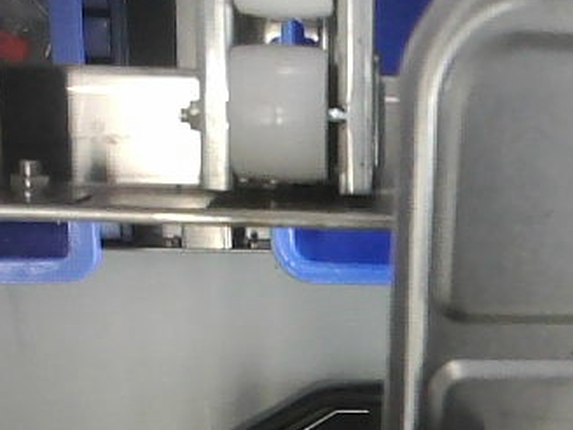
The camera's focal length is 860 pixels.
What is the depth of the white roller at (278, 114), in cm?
21.0
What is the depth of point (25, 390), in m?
0.91
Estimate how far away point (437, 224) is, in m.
0.12
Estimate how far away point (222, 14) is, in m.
0.21
